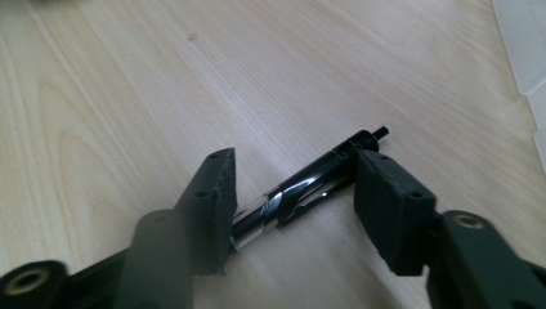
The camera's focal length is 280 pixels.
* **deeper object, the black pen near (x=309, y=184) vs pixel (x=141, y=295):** the black pen near (x=309, y=184)
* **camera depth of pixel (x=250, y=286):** 9.8 centimetres
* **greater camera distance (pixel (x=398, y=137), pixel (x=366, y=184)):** pixel (x=398, y=137)
